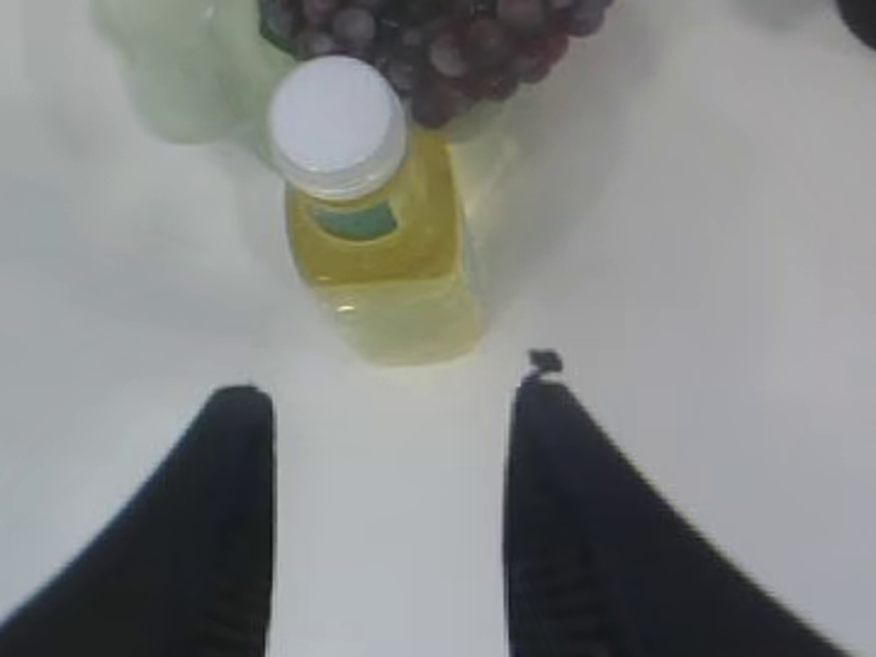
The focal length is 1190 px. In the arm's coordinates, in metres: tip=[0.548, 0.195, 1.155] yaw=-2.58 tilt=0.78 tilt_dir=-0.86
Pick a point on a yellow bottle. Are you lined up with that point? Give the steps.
Yellow bottle: at (378, 234)
Spot straight below the gripper: (516, 629)
Offset right in the image ≈ -0.035 m
Offset up in the image ≈ 0.117 m
Image right, in the arm's axes = (cos(yaw), sin(yaw)) = (cos(-2.58), sin(-2.58)) = (-0.846, -0.533)
Image up, in the arm's axes = (-sin(yaw), cos(yaw)) = (0.533, -0.846)
Move = offset right · image right + offset up · image up = -0.035 · (-0.846, -0.533) + 0.117 · (0.533, -0.846) = (0.092, -0.080) m
Goal = tip + move = (0.548, 0.195) + (0.092, -0.080) = (0.640, 0.115) m
Distance to move = √(0.092² + (-0.080)²) = 0.122 m
Lined up (within 0.02 m)? 0.122 ≥ 0.02, so no
